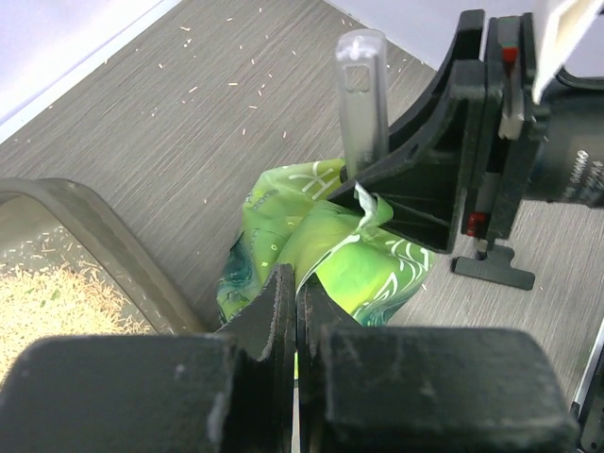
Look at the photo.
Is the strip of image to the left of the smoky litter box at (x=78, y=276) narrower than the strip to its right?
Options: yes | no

yes

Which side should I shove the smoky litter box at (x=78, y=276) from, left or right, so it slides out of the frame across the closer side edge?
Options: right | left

right

